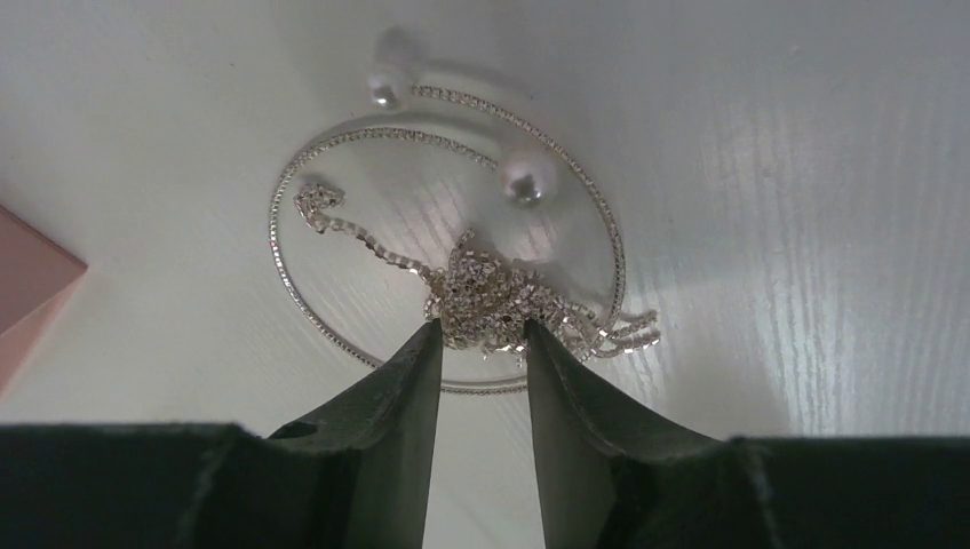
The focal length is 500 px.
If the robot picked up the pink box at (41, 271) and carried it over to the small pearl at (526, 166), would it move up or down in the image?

Up.

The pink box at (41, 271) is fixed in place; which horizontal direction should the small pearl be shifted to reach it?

Left.

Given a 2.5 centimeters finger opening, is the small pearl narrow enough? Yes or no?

Yes.

